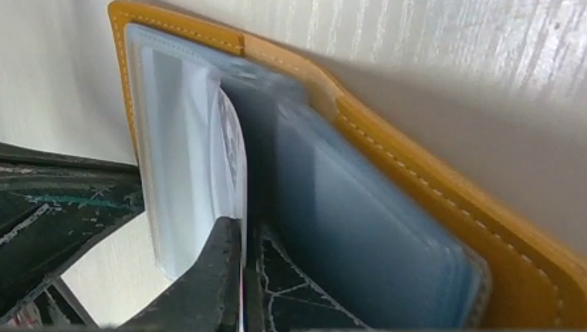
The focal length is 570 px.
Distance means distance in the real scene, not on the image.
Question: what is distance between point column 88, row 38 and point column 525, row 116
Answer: approximately 0.167 meters

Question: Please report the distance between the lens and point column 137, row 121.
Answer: approximately 0.179 meters

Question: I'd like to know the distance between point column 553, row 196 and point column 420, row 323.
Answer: approximately 0.038 meters

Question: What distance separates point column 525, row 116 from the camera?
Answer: approximately 0.095 meters

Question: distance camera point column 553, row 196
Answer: approximately 0.096 meters

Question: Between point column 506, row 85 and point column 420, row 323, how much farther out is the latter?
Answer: approximately 0.022 meters

